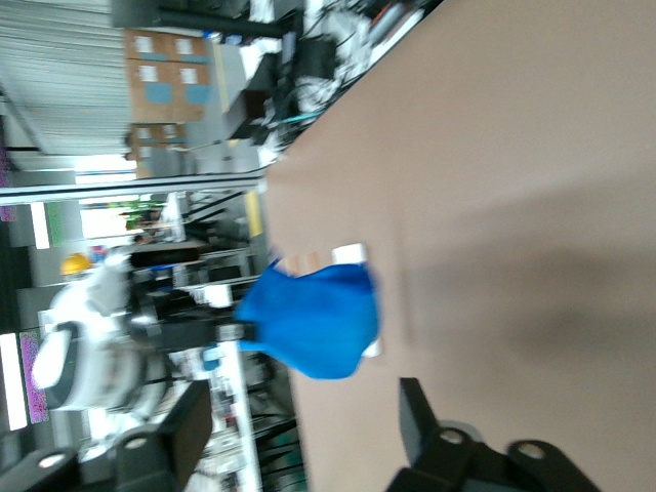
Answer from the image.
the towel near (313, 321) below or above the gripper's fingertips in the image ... Above.
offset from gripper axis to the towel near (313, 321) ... 5 mm left, 49 mm down.
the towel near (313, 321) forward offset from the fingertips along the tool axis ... 258 mm.
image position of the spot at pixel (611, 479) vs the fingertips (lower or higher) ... Lower.
